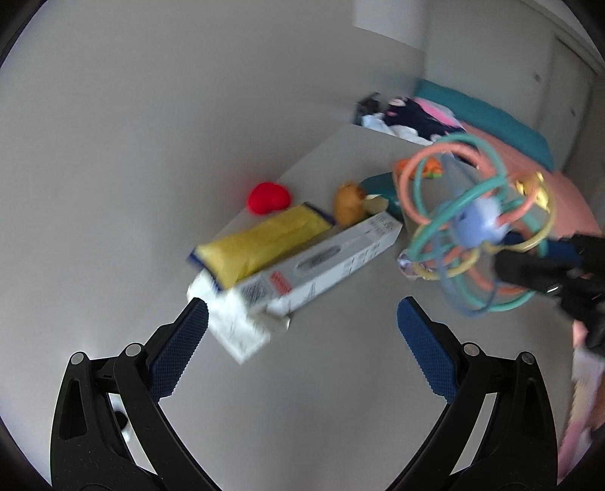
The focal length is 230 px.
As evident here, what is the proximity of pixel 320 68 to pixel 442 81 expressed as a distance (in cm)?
266.4

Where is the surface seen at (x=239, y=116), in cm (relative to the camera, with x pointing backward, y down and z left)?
(-19.7, -12.3, 6.2)

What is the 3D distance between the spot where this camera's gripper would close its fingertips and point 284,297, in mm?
39

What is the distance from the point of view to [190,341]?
0.084 m

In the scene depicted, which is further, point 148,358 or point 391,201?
point 391,201

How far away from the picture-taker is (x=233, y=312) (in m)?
0.157

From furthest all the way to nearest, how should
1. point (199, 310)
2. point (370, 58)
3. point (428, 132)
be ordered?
1. point (428, 132)
2. point (370, 58)
3. point (199, 310)

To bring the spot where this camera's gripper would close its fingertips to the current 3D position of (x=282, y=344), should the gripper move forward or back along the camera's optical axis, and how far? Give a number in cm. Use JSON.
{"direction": "forward", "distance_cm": 4.1}

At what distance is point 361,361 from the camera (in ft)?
0.528

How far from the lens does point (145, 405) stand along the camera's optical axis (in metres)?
0.039

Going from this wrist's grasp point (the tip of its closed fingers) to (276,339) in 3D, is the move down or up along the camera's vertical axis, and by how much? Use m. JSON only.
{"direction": "down", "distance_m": 0.042}

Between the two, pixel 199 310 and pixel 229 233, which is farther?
pixel 229 233

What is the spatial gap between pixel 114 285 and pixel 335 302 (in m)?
0.192

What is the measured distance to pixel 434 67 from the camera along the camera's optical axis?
1721mm

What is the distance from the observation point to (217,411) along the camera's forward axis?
0.134 metres

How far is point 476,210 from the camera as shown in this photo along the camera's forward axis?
0.318 ft

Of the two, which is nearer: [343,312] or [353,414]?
[353,414]

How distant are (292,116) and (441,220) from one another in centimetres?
24.2

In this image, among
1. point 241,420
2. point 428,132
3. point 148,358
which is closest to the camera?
point 148,358

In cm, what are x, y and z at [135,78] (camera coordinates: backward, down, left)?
(-9.3, -10.8, 11.0)

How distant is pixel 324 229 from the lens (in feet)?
0.793

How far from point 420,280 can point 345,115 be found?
35.6 centimetres

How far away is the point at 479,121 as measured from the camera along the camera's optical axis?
1216 millimetres

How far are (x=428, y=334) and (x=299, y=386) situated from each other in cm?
11.6

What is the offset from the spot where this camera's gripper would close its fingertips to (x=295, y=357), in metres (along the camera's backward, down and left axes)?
(-0.035, 0.054, 0.006)

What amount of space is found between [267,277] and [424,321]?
0.119 m

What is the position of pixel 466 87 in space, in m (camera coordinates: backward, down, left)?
(-1.675, -1.726, -1.809)
